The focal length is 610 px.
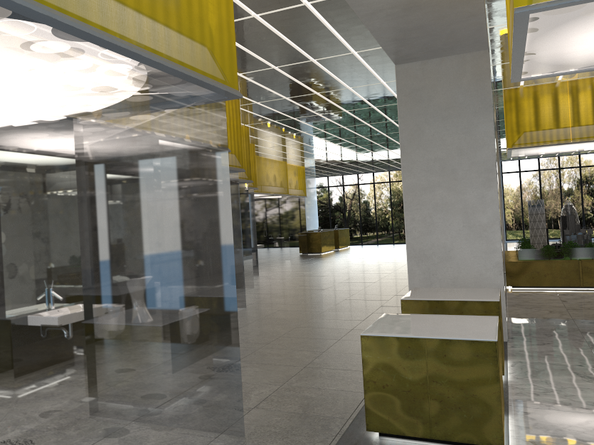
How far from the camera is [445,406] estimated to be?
6.78 m

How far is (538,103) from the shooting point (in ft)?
64.5

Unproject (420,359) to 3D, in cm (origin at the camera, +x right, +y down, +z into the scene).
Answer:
(121, 142, 684)

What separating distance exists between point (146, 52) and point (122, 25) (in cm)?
37

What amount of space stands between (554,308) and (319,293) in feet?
21.6

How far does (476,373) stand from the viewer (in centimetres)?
669

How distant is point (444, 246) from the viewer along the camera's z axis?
12693 millimetres

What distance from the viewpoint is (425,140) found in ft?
41.8

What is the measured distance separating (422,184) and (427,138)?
89 cm

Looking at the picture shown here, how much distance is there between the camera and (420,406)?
22.5 ft

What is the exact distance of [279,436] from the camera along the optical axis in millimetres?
7008

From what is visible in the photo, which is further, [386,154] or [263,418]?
[386,154]

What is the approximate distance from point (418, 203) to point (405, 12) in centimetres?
429

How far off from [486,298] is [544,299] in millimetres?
9129

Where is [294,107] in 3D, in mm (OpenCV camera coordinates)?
(-98, -3569, 19472)

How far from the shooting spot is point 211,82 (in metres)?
6.21

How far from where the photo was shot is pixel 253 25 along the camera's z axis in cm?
1092

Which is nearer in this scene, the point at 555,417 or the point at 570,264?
the point at 555,417

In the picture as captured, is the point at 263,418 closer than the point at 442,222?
Yes

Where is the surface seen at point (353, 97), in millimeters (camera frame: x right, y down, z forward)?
(1579, -3657, 18802)

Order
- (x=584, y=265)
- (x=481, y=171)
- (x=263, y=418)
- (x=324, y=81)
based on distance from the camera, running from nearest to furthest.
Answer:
(x=263, y=418) < (x=481, y=171) < (x=324, y=81) < (x=584, y=265)

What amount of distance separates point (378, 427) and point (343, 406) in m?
1.27

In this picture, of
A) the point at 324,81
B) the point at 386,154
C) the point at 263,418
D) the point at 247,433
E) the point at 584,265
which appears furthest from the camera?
the point at 386,154
